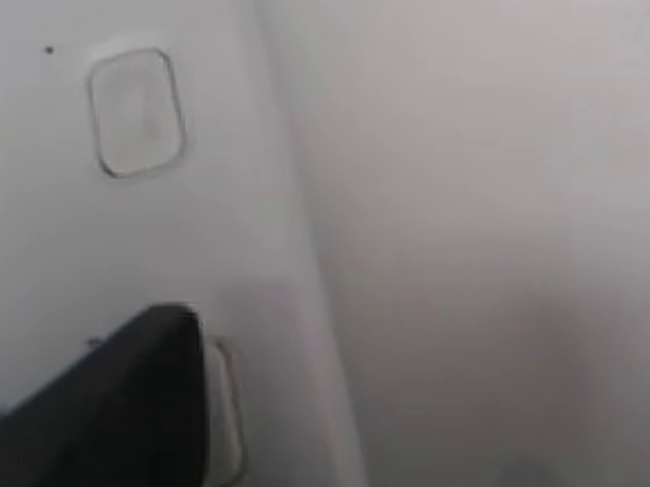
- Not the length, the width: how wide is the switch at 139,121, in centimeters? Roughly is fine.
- 1 centimeter.
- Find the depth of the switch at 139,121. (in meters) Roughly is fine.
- 0.15 meters.
